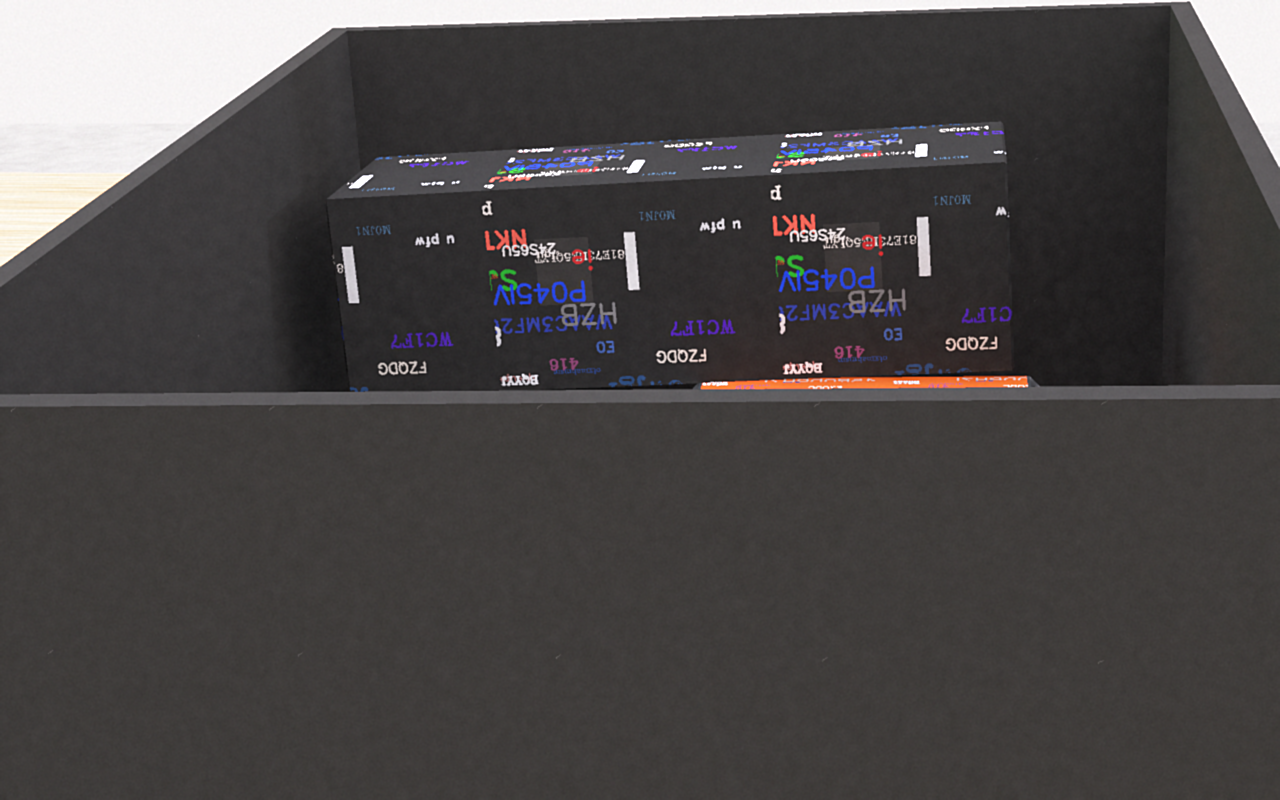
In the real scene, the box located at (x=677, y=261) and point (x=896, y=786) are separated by 11.4 inches, point to point.
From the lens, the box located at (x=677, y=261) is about 27.6 inches away.
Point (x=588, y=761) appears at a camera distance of 17.6 inches.
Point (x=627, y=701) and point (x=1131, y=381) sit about 16.5 inches from each other.
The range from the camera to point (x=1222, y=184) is 24.2 inches.
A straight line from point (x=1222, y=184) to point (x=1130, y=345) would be 7.8 inches long.
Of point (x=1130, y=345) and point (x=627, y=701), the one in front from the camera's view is point (x=627, y=701).
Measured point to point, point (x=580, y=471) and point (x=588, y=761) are 2.4 inches apart.
